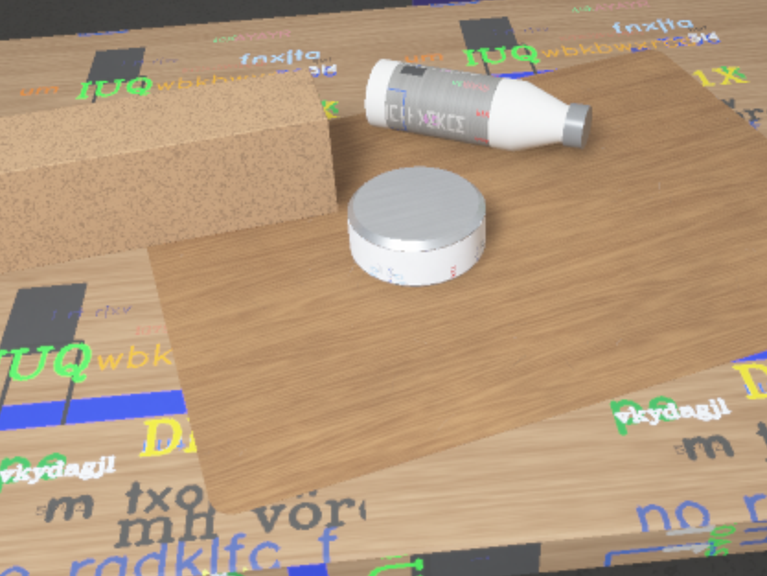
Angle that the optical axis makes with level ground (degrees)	41
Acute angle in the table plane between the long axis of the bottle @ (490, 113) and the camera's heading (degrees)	64
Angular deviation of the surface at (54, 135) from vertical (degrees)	90
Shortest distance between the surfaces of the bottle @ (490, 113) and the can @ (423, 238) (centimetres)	6.4
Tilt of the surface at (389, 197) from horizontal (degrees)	0
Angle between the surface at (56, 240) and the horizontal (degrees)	90
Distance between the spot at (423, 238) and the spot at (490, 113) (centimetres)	14.1
